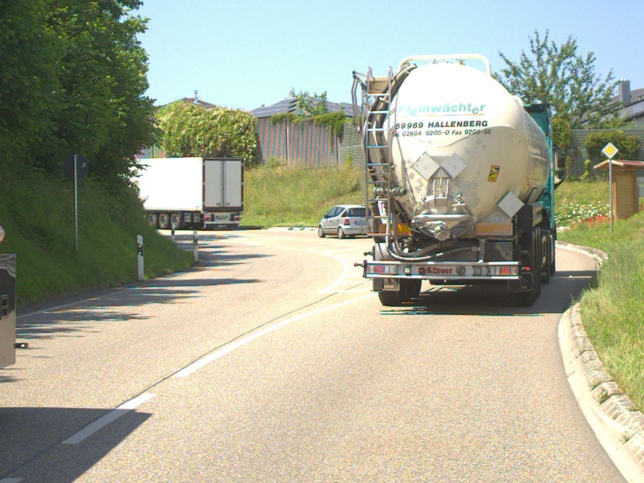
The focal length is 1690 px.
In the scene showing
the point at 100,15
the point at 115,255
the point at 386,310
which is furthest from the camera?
the point at 100,15

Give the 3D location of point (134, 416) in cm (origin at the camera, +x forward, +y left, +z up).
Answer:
(1252, 139, -129)

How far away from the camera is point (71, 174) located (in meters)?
45.0

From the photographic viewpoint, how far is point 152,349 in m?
18.6

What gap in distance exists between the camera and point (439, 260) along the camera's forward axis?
24511mm

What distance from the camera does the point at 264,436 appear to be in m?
11.3

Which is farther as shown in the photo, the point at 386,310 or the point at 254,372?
the point at 386,310

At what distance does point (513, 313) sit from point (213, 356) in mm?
9036

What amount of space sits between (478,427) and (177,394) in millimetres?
3200

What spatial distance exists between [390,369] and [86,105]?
29.7 m

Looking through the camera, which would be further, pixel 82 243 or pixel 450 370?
pixel 82 243

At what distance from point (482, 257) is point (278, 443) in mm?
14327

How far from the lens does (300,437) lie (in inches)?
448

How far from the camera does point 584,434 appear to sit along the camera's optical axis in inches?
452

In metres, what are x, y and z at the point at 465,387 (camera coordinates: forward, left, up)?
(14.70, -1.24, -1.26)

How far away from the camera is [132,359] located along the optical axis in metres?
17.2

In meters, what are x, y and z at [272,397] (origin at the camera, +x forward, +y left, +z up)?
(13.84, 0.40, -1.27)

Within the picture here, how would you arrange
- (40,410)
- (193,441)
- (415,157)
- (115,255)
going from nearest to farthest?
(193,441) → (40,410) → (415,157) → (115,255)

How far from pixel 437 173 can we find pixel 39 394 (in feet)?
37.7

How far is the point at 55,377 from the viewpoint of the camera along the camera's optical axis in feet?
50.6

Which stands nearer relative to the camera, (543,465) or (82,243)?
(543,465)

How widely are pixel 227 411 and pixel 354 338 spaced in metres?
7.76

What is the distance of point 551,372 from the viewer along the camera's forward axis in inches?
632
